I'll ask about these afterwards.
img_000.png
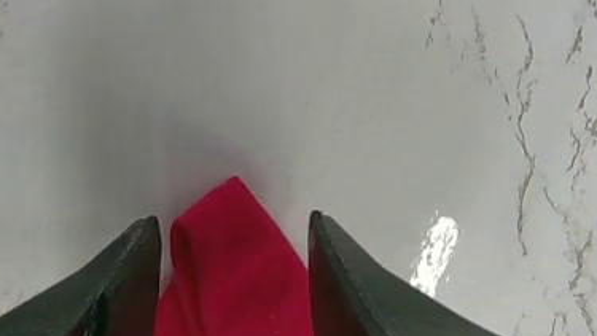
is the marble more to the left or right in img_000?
right

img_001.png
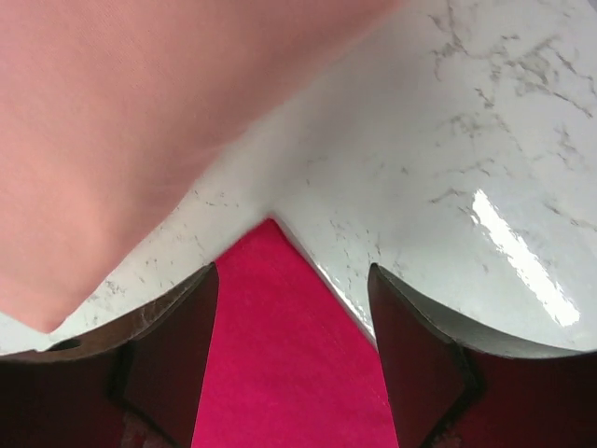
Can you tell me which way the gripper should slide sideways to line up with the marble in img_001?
right

